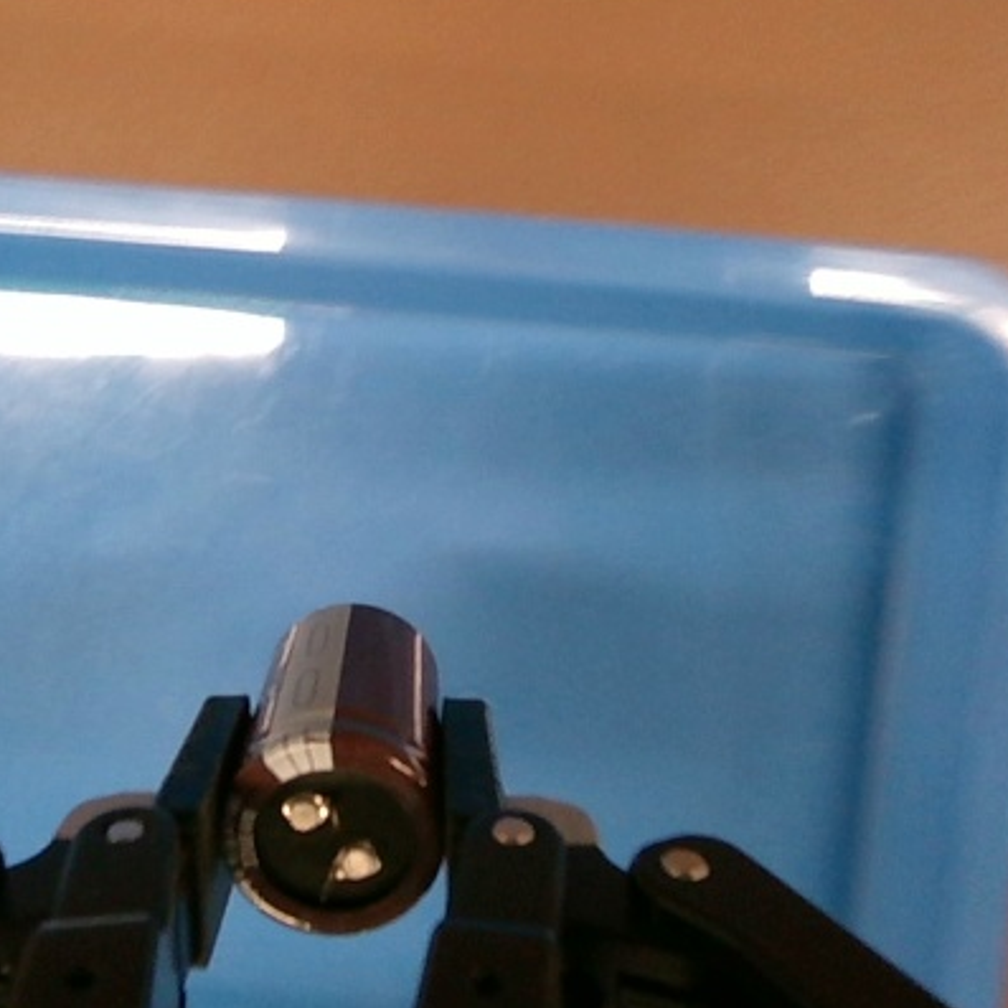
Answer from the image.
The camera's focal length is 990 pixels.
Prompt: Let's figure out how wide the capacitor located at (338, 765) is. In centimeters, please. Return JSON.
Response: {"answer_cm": 2.7}

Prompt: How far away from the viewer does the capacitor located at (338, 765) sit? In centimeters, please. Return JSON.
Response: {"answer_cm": 12.7}

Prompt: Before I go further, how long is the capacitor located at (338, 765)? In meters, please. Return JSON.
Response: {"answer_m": 0.050}

